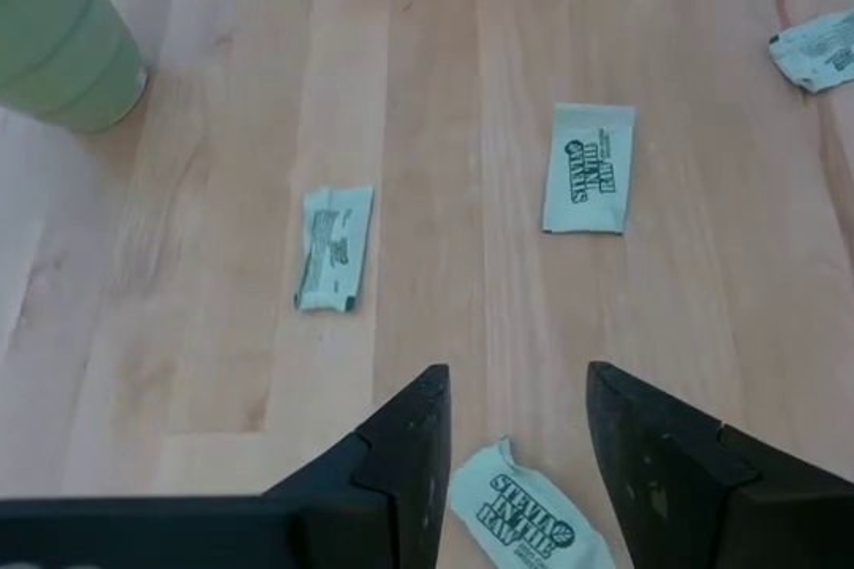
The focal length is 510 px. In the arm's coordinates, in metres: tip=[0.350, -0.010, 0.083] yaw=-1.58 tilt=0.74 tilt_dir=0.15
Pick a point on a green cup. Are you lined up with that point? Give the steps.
Green cup: pixel (49, 62)
Where the gripper would land if lowered straight down: (530, 428)
Gap right in the image ≈ -0.212 m
Gap up in the image ≈ 0.164 m
Image right, in the arm's axes = (cos(yaw), sin(yaw)) = (cos(-1.58), sin(-1.58)) = (-0.009, -1.000)
Image up, in the arm's axes = (-sin(yaw), cos(yaw)) = (1.000, -0.009)
Move = gap right × image right + gap up × image up = -0.212 × (-0.009, -1.000) + 0.164 × (1.000, -0.009) = (0.166, 0.211) m
Goal = tip + move = (0.350, -0.010) + (0.166, 0.211) = (0.516, 0.201) m
Length of the move = √(0.166² + 0.211²) = 0.268 m
Lined up (within 0.02 m)? 0.268 ≥ 0.02, so no
